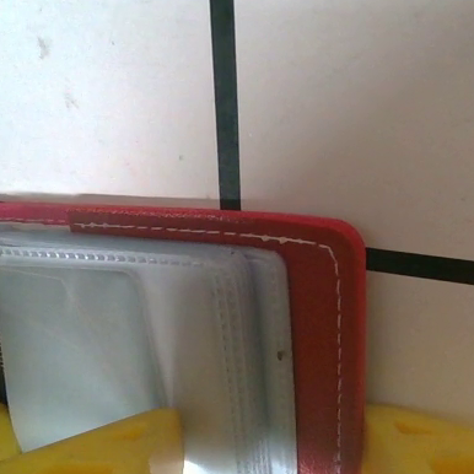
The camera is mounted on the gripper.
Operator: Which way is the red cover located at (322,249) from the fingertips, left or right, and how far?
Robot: Best guess: 0.3 inches to the right.
